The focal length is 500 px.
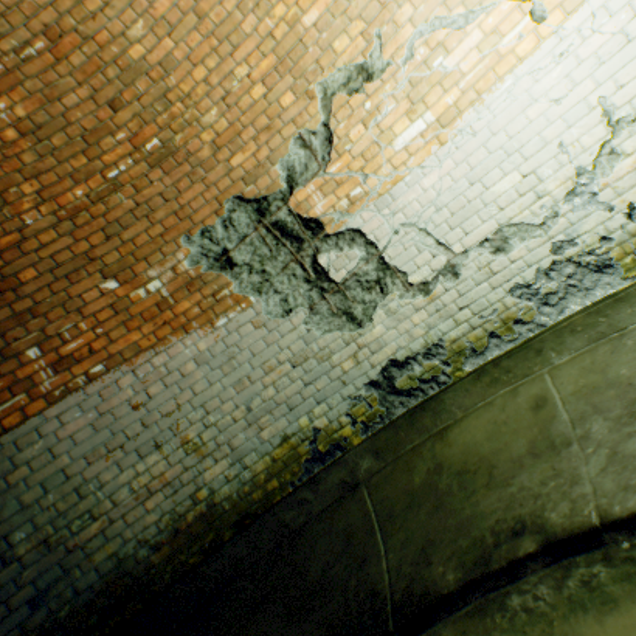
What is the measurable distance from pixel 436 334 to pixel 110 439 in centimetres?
272

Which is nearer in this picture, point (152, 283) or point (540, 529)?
point (540, 529)

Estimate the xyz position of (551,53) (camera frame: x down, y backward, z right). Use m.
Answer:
(-1.70, -2.93, 1.50)

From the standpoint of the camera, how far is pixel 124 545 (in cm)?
407

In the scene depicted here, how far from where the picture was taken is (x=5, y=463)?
400cm

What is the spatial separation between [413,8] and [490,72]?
71cm

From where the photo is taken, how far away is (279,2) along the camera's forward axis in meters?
3.51

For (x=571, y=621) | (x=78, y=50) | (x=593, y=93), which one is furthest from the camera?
(x=78, y=50)

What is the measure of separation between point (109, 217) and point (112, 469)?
2.00 m

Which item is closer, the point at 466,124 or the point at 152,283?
the point at 466,124

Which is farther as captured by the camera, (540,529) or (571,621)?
(540,529)

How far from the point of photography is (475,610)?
2555 millimetres

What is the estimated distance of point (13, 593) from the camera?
12.5 ft

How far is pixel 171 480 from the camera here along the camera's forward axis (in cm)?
423

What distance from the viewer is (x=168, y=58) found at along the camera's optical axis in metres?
3.80

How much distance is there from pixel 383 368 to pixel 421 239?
1125 millimetres

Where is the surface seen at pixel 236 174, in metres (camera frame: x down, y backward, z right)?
(-1.21, -4.20, -0.66)

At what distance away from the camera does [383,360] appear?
4164mm

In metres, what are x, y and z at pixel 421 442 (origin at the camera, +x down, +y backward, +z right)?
(0.99, -3.96, 0.85)

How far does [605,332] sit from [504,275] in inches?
31.6

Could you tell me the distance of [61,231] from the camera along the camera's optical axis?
4.20 metres

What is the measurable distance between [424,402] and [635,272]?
1.84 meters

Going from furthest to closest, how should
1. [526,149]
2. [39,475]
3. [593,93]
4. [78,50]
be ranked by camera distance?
[39,475] → [78,50] → [526,149] → [593,93]
